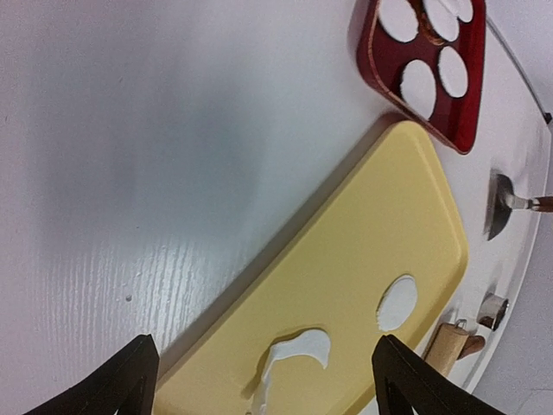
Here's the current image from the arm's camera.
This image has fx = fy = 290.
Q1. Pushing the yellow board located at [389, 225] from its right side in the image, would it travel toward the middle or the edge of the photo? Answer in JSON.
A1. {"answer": "the middle"}

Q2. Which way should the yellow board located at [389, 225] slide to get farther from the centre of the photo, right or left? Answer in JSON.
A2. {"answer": "right"}

